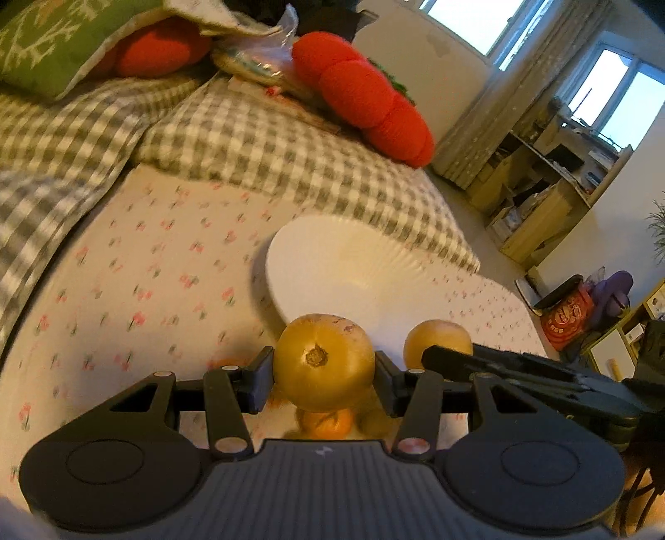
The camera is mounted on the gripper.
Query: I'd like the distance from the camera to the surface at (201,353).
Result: 23.2 centimetres.
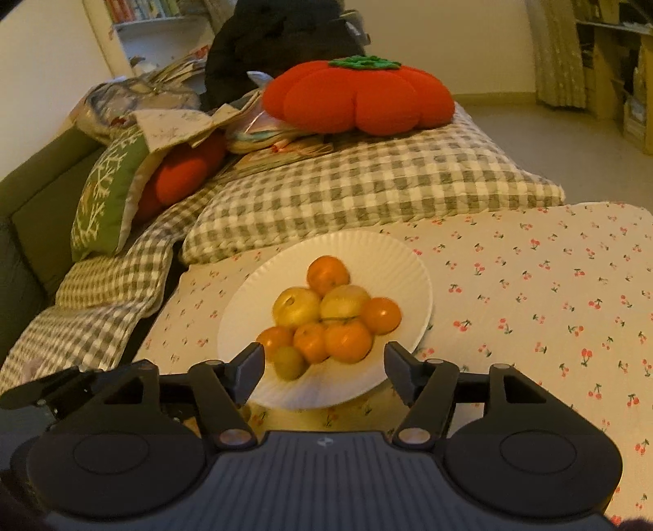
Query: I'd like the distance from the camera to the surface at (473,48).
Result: 145.5 centimetres.
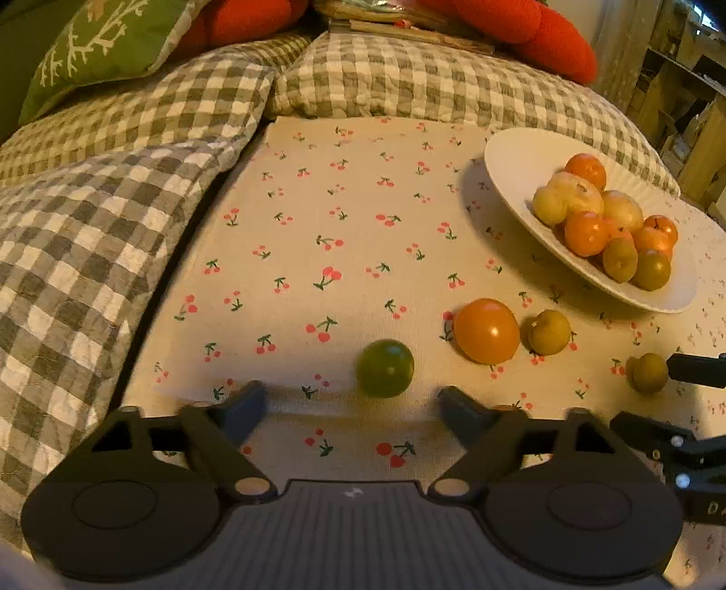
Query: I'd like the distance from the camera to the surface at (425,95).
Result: 29.8 centimetres.
